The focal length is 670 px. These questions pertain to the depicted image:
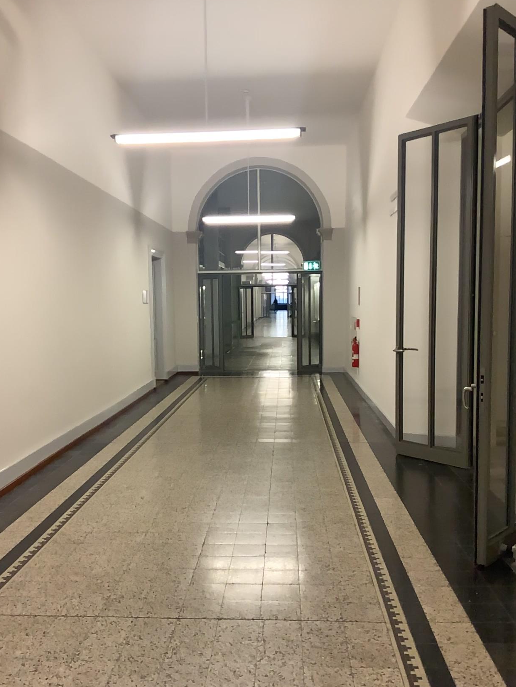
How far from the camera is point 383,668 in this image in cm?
278

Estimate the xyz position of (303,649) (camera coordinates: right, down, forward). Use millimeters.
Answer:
(201, 1343, 2928)

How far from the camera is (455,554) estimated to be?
400cm

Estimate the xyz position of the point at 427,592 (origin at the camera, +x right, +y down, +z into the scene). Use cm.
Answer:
(88, 129, 349)

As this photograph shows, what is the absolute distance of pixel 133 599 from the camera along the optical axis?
3.41 metres

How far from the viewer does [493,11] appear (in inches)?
160

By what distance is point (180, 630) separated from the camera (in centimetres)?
309

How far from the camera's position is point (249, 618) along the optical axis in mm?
3219

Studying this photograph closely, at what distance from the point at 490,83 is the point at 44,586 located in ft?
12.6

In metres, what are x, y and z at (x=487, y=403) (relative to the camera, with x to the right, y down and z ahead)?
(1.30, 0.34, 3.84)

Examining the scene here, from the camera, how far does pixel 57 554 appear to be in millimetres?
3983

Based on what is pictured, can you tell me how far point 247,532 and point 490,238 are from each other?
235 cm

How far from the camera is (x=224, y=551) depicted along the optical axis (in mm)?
4058

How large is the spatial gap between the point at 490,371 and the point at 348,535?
1.39 meters

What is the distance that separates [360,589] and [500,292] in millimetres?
1793

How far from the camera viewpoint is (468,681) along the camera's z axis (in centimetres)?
269
